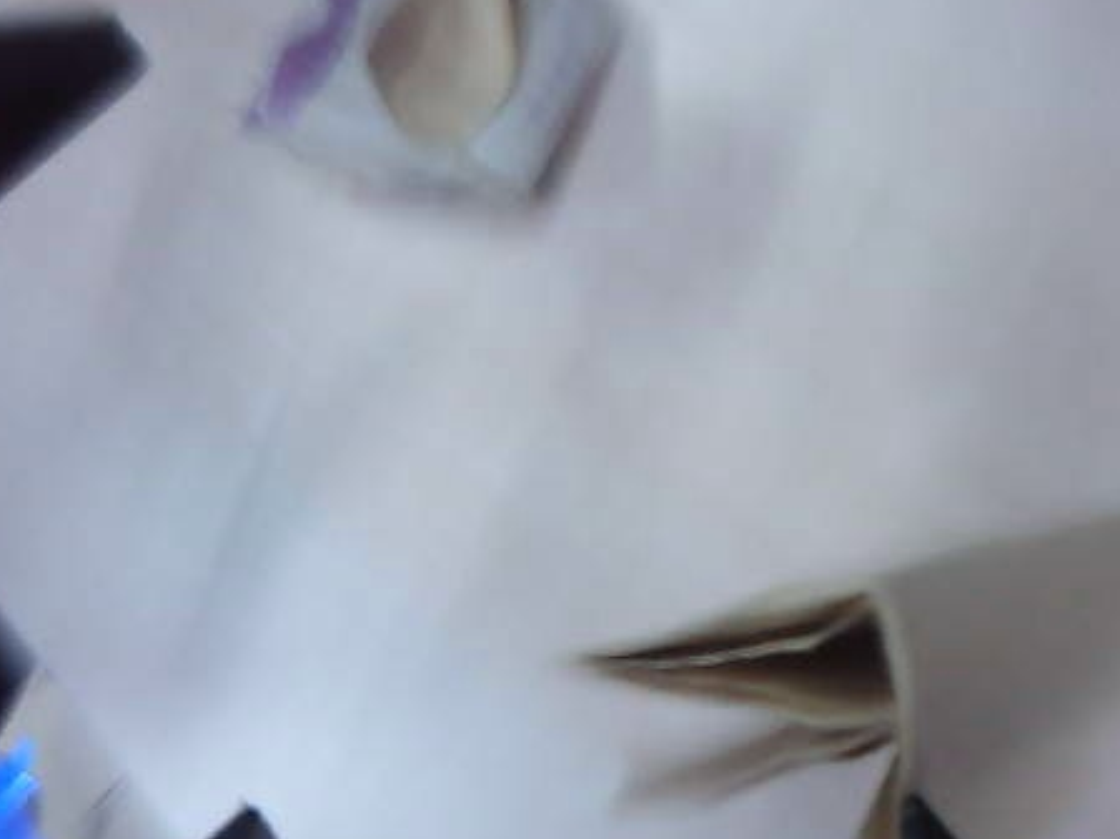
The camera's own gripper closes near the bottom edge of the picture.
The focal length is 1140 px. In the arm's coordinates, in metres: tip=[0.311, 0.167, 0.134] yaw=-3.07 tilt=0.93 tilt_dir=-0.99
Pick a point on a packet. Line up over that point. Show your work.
Packet: at (442, 68)
Going straight down, the gripper lands at: (1011, 750)
Error right in the image ≈ -0.108 m
Error up in the image ≈ 0.134 m
Image right, in the arm's axes = (cos(yaw), sin(yaw)) = (cos(-3.07), sin(-3.07)) = (-0.997, -0.072)
Image up, in the arm's axes = (-sin(yaw), cos(yaw)) = (0.072, -0.997)
Move = error right · image right + error up · image up = -0.108 · (-0.997, -0.072) + 0.134 · (0.072, -0.997) = (0.117, -0.126) m
New position = tip + move = (0.311, 0.167) + (0.117, -0.126) = (0.428, 0.041) m
Length of the move = √(0.117² + (-0.126)²) = 0.172 m
Lined up before the move (within 0.02 m)? 0.172 ≥ 0.02, so no
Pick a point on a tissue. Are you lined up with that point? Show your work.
Tissue: at (890, 664)
Going straight down, the gripper lands at: (1011, 750)
Error right in the image ≈ -0.018 m
Error up in the image ≈ 0.012 m
Image right, in the arm's axes = (cos(yaw), sin(yaw)) = (cos(-3.07), sin(-3.07)) = (-0.997, -0.072)
Image up, in the arm's axes = (-sin(yaw), cos(yaw)) = (0.072, -0.997)
Move = error right · image right + error up · image up = -0.018 · (-0.997, -0.072) + 0.012 · (0.072, -0.997) = (0.019, -0.011) m
New position = tip + move = (0.311, 0.167) + (0.019, -0.011) = (0.330, 0.156) m
Length of the move = √(0.019² + (-0.011)²) = 0.022 m
Lined up (within 0.02 m)? 0.022 ≥ 0.02, so no
